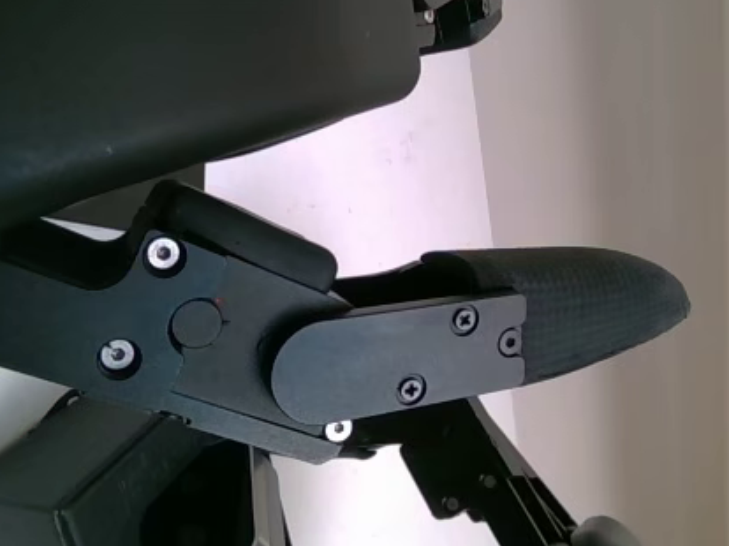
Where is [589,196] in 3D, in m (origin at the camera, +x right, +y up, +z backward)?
(0.144, 0.049, -0.443)

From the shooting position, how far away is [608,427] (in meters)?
0.506

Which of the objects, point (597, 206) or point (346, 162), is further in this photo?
point (597, 206)

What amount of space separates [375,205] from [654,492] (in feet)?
1.081

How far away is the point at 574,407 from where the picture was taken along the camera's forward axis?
512 mm

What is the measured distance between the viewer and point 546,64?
42.2 centimetres

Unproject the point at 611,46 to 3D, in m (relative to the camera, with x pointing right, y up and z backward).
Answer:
(0.145, 0.133, -0.399)

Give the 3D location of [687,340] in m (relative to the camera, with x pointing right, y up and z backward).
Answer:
(0.208, -0.043, -0.449)

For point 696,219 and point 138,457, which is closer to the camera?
point 138,457

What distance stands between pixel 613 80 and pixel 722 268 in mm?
131

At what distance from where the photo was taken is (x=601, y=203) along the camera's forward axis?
44.1 cm

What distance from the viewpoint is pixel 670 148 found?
40.6 cm

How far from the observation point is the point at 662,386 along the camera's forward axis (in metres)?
0.472

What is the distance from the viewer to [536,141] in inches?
17.48

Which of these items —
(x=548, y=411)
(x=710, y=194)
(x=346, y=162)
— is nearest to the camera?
(x=346, y=162)

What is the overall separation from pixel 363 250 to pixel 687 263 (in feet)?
0.732

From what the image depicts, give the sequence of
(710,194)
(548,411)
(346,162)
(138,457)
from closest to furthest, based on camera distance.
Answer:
(138,457) < (346,162) < (710,194) < (548,411)

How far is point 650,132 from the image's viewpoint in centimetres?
40.8

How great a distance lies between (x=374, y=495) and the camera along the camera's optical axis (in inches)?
13.56

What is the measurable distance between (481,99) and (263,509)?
0.334m

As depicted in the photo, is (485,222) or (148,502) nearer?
(148,502)

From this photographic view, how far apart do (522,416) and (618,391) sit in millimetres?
79

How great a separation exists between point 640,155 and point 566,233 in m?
0.070
